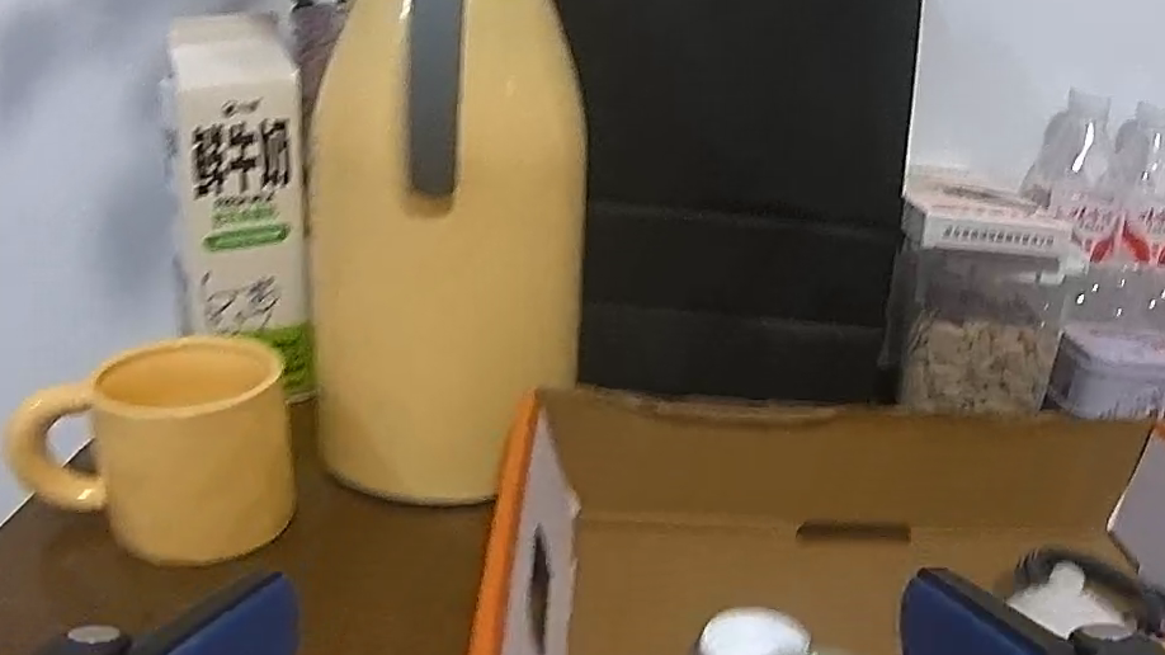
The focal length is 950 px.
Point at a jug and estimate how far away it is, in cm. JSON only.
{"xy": [448, 184], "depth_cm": 39.6}
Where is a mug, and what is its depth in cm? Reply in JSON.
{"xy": [194, 482], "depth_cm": 38.0}
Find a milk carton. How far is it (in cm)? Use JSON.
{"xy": [236, 104], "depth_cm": 48.8}
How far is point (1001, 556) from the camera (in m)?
0.437
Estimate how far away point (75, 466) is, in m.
0.450
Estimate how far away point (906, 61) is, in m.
0.512
